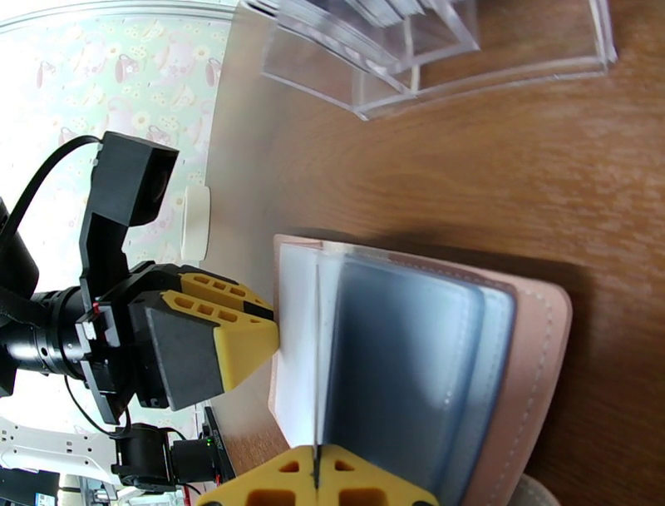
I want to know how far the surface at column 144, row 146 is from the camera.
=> About 13.9 cm from the camera.
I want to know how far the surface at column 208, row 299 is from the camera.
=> About 18.4 cm from the camera.
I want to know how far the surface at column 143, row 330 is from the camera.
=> About 15.3 cm from the camera.
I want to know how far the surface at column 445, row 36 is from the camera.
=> About 7.6 cm from the camera.
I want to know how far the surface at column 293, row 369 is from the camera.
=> About 16.0 cm from the camera.
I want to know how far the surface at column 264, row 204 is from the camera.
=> About 23.6 cm from the camera.
